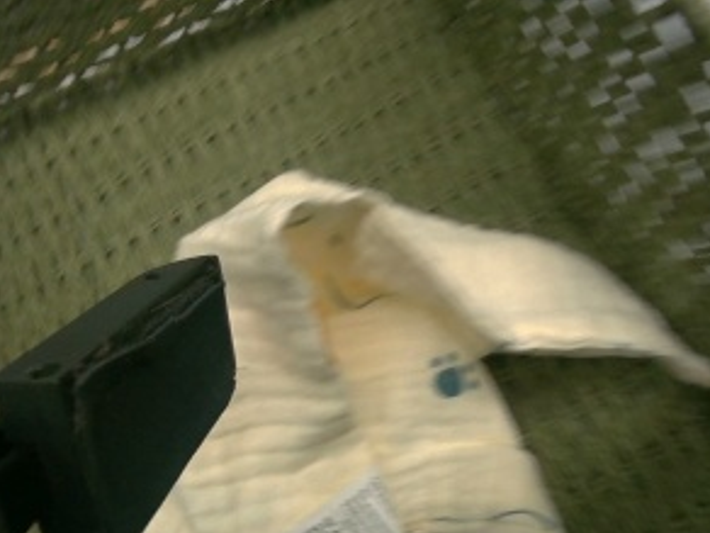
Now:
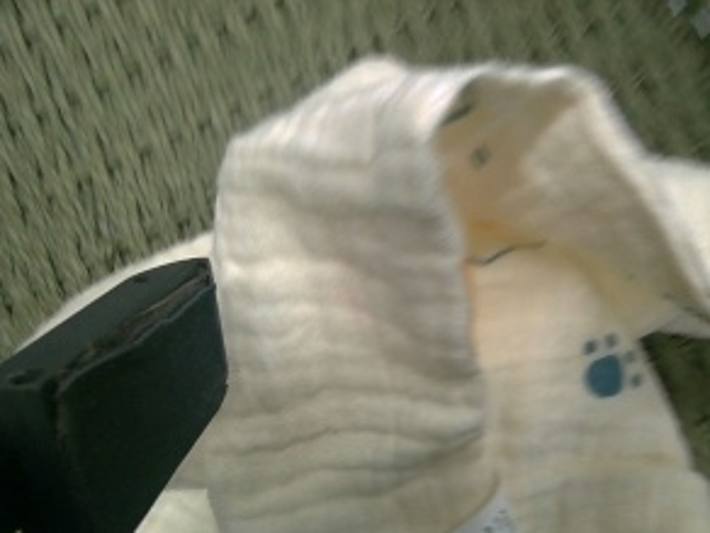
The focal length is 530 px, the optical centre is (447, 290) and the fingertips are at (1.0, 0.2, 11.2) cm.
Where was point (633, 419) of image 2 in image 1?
[473, 413]
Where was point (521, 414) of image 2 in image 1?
[390, 411]
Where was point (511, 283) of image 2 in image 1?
[377, 320]
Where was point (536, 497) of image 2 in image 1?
[408, 472]
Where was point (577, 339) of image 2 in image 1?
[425, 356]
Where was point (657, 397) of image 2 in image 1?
[491, 397]
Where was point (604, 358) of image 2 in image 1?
[447, 370]
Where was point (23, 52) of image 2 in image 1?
[44, 172]
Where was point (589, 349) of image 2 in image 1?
[435, 363]
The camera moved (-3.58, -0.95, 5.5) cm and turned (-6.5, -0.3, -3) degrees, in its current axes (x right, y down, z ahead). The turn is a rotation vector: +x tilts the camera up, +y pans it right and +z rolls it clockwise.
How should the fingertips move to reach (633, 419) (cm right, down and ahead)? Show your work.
Match in image 1: (473, 413)
Lens distortion: small
Corrected for the turn = (473, 413) rotated by (6.5, 0.3, 3) degrees = (470, 352)
Disparity in x = 470 − 633 = -163 px
Pixels from centre = 470 − 447 = 23 px
Depth = (focal length × move right − pixels from centre × move ahead) ÷ disparity = (530 × (-3.58) − 23 × 5.5) ÷ (-163) = (-1897.4 − 126.5) ÷ (-163) = -2023.9 ÷ (-163) = 12.4 cm
Right of the camera = (x − centre x) × depth ÷ focal length = (633 − 447) × 12.4 ÷ 530 = 4.4 cm
Down from the camera = (y − centre y) × depth ÷ focal length = (419 − 290) × 12.4 ÷ 530 = 3.0 cm
From the fingertips = (right, down, depth) − fingertips = (4.4, 3.0, 12.4) − (1.0, 0.2, 11.2) = (3.4, 2.8, 1.2) cm
Between the fingers? no
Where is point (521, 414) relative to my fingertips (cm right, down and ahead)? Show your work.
Match in image 1: (390, 411)
Lens distortion: small
Corrected for the turn = (390, 411) rotated by (6.5, 0.3, 3) degrees = (389, 346)
Disparity in x = 389 − 521 = -132 px
Pixels from centre = 389 − 447 = -58 px
Depth = (focal length × move right − pixels from centre × move ahead) ÷ disparity = (530 × (-3.58) − (-58) × 5.5) ÷ (-132) = (-1897.4 − (-319)) ÷ (-132) = -1578.4 ÷ (-132) = 12.0 cm
Right of the camera = (x − centre x) × depth ÷ focal length = (521 − 447) × 12.0 ÷ 530 = 1.7 cm
Down from the camera = (y − centre y) × depth ÷ focal length = (414 − 290) × 12.0 ÷ 530 = 2.8 cm
From the fingertips = (right, down, depth) − fingertips = (1.7, 2.8, 12.0) − (1.0, 0.2, 11.2) = (0.7, 2.6, 0.8) cm
Between the fingers? no
